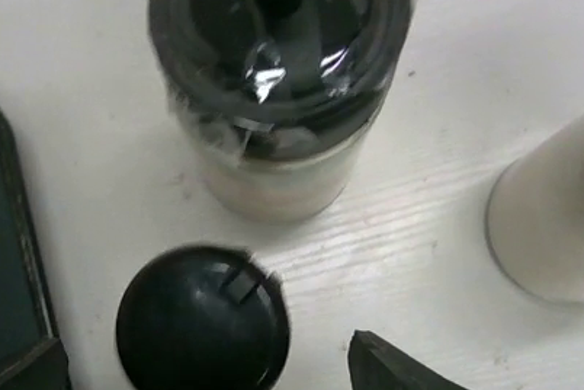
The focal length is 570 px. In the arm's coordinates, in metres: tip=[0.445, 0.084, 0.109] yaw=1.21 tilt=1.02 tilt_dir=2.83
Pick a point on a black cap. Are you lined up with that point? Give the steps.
Black cap: pixel (201, 323)
Where the gripper would land if it went straight down: (205, 348)
Offset right in the picture: about 0.001 m
Offset up in the picture: about 0.005 m
Picture right, in the arm's axes = (cos(yaw), sin(yaw)) = (cos(1.21), sin(1.21)) = (0.353, 0.936)
Picture up, in the arm's axes = (-sin(yaw), cos(yaw)) = (-0.936, 0.353)
Move = offset right * picture right + offset up * picture up = 0.001 * (0.353, 0.936) + 0.005 * (-0.936, 0.353) = (-0.004, 0.003) m
Goal = tip + move = (0.445, 0.084) + (-0.004, 0.003) = (0.441, 0.087) m
Length of the move = sqrt((-0.004)^2 + 0.003^2) = 0.005 m
Lined up (within 0.02 m)? 0.005 < 0.02, so yes
